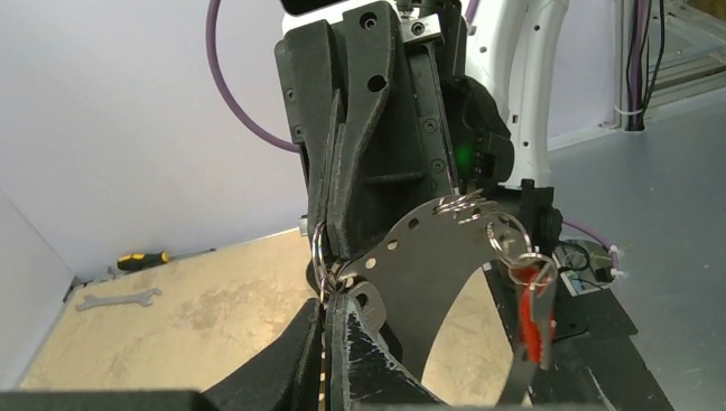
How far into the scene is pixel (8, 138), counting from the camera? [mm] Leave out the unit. 766
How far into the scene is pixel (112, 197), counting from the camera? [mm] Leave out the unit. 839
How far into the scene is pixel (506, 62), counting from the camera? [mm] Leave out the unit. 375
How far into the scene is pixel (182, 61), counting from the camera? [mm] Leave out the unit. 709
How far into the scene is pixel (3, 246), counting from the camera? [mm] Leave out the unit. 793
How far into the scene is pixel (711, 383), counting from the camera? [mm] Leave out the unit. 424
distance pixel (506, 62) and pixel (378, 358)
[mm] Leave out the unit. 332
